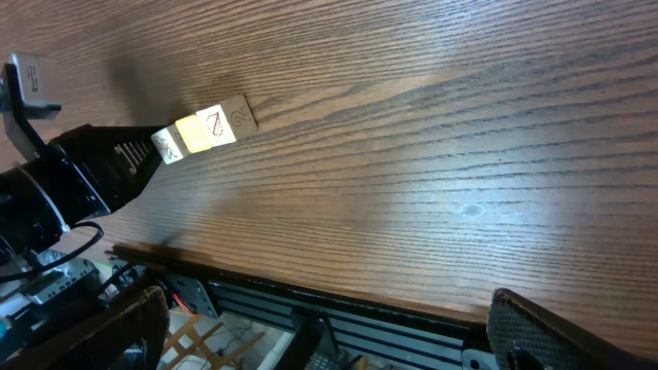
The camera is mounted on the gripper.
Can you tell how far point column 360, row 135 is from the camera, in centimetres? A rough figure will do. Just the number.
24
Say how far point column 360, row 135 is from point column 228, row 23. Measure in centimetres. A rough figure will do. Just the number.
13
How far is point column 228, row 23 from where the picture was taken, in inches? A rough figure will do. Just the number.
10
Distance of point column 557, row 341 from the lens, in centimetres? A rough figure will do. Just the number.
7
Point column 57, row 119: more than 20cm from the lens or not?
yes
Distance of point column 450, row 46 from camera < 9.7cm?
no
